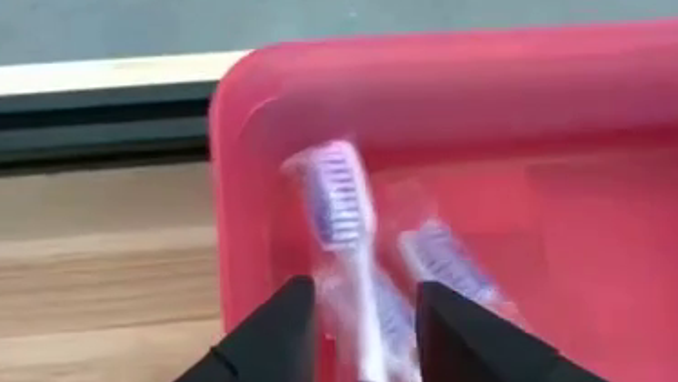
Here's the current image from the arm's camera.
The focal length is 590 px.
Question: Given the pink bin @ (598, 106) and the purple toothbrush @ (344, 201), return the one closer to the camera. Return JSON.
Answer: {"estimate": "purple toothbrush"}

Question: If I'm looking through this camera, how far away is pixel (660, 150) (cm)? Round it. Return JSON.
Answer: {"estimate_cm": 21}

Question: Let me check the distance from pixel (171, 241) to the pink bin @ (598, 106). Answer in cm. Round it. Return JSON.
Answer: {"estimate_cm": 14}

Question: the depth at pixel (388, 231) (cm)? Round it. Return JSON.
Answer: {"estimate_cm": 19}

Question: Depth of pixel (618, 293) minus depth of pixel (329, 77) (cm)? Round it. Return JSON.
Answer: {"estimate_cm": 4}

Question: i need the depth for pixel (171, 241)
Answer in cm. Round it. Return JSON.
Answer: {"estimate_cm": 19}

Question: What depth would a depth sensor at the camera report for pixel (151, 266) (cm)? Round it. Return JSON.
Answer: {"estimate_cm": 18}

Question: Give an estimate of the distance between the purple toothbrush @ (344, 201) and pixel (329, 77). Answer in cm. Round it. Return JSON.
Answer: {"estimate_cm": 3}

